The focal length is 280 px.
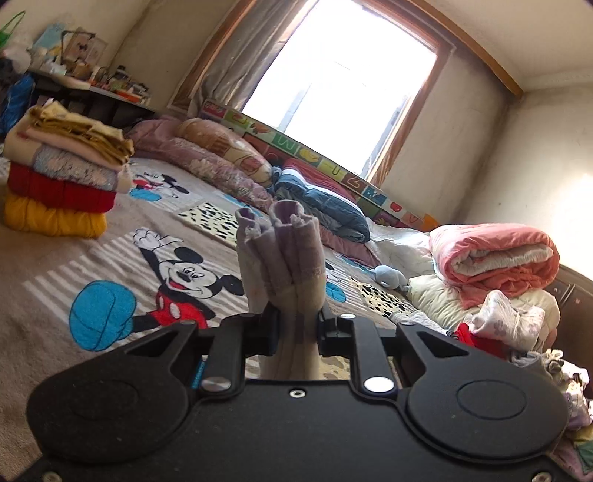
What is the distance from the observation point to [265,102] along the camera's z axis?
1722mm

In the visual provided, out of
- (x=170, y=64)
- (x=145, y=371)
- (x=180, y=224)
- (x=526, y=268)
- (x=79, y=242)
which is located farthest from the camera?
(x=170, y=64)

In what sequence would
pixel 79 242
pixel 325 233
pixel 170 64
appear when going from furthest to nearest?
pixel 170 64, pixel 325 233, pixel 79 242

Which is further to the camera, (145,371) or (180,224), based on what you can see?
(180,224)

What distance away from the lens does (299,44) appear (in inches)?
62.65

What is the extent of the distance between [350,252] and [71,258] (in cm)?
123.7

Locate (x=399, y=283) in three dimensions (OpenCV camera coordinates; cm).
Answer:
(46.7, 20.5, 120.1)

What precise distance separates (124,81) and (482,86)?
2.800 m

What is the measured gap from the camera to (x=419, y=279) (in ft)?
3.923

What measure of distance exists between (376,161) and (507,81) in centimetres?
146.0

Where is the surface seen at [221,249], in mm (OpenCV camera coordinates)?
(-179, 25, 631)

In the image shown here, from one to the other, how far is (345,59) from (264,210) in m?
1.319

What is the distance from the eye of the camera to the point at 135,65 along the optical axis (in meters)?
1.505

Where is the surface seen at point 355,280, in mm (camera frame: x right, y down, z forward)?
(217, 155, 1008)

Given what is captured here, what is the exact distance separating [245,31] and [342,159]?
3.761ft

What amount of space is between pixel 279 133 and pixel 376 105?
2.557 feet

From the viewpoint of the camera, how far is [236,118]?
1.629 meters

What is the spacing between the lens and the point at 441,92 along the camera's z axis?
1696 millimetres

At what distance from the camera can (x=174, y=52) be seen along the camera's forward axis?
1516mm

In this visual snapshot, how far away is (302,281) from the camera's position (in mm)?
122

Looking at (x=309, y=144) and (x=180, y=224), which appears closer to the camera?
(x=180, y=224)

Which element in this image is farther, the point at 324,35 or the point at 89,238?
the point at 324,35

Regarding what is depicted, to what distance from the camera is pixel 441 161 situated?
6.041 feet
